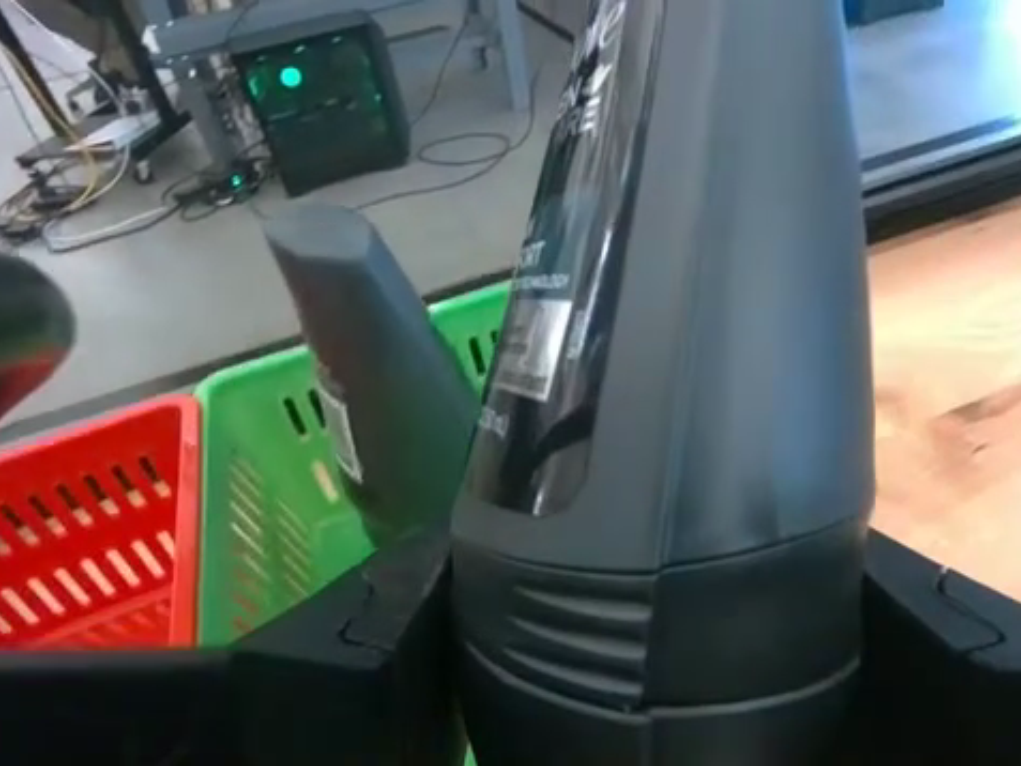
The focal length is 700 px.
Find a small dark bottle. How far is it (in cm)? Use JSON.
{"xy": [399, 396], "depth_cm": 13.3}
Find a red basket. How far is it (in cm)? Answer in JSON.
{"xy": [41, 544], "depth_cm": 18.5}
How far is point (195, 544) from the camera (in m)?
0.144
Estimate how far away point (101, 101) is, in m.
3.242
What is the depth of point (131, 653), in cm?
3.5
